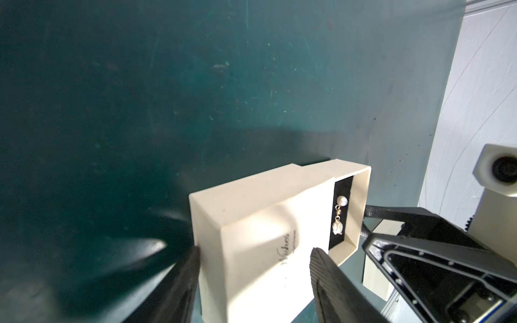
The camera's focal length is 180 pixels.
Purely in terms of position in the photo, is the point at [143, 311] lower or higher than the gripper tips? lower
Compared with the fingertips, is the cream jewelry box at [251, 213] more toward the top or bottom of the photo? top
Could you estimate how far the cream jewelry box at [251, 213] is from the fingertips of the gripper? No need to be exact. 0.03 metres
